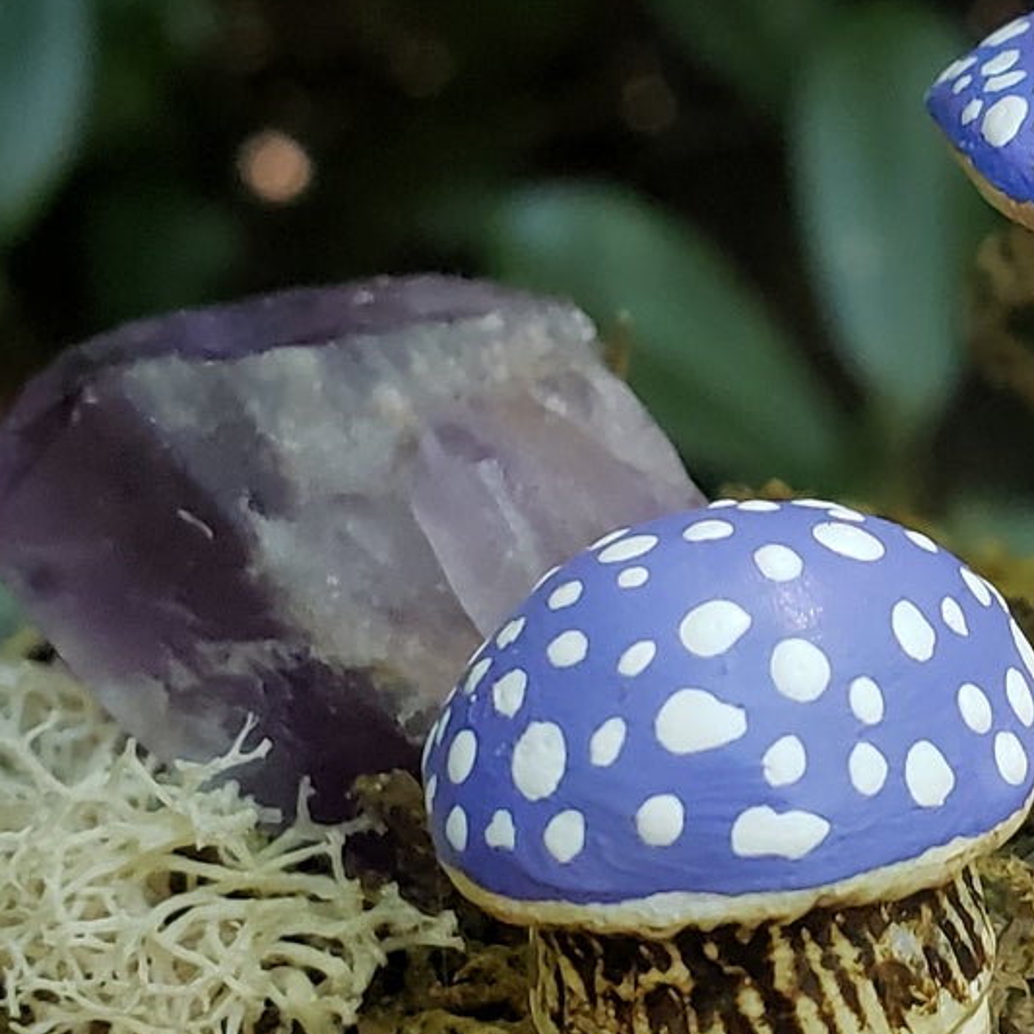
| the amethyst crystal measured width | 31mm |
